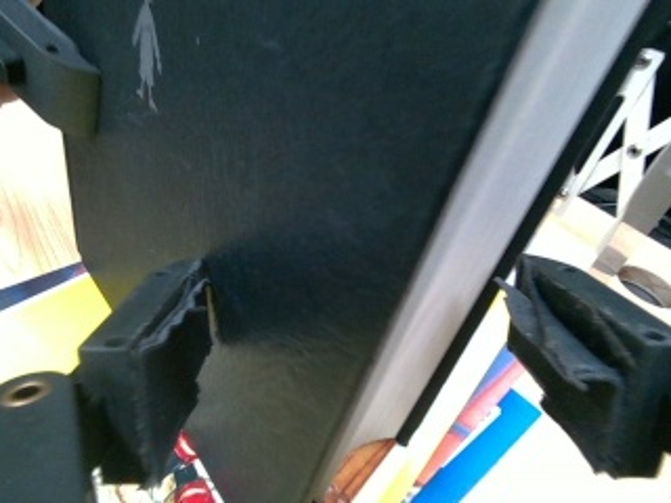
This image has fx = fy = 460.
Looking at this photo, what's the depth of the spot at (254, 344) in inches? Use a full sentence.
Measured from the camera, the spot at (254, 344) is 3.9 inches away.
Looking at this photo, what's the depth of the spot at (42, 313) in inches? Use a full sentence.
Measured from the camera, the spot at (42, 313) is 6.3 inches away.
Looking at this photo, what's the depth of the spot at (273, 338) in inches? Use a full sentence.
Measured from the camera, the spot at (273, 338) is 3.8 inches away.
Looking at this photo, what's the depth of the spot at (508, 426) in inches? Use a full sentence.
Measured from the camera, the spot at (508, 426) is 7.9 inches away.
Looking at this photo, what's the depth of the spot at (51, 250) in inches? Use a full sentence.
Measured from the camera, the spot at (51, 250) is 10.5 inches away.
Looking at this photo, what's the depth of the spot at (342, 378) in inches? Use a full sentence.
Measured from the camera, the spot at (342, 378) is 3.3 inches away.
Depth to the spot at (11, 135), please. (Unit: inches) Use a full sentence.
The spot at (11, 135) has a depth from the camera of 13.7 inches.
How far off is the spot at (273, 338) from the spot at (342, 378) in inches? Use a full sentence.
The direct distance between the spot at (342, 378) and the spot at (273, 338) works out to 0.8 inches.
